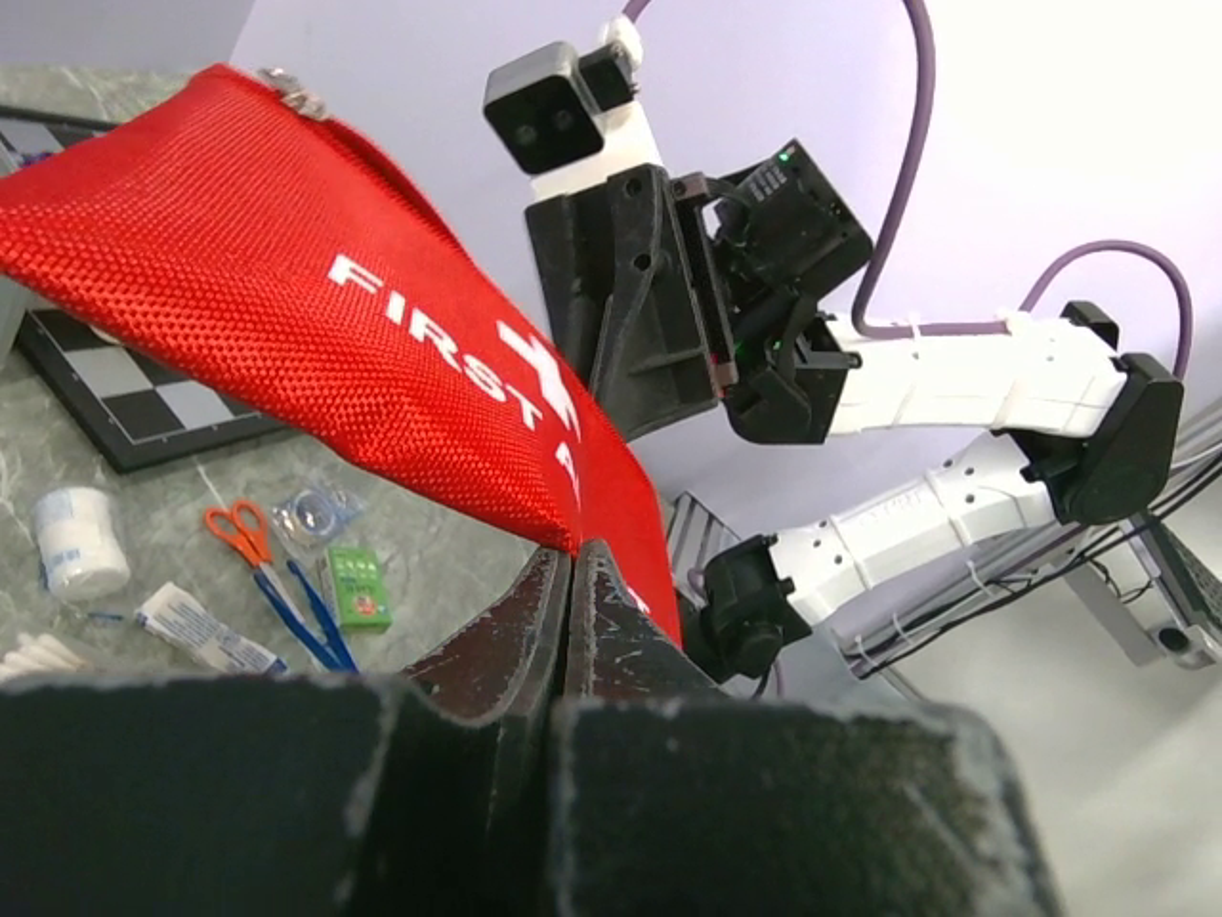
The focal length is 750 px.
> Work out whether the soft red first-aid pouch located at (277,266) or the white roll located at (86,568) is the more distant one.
white roll
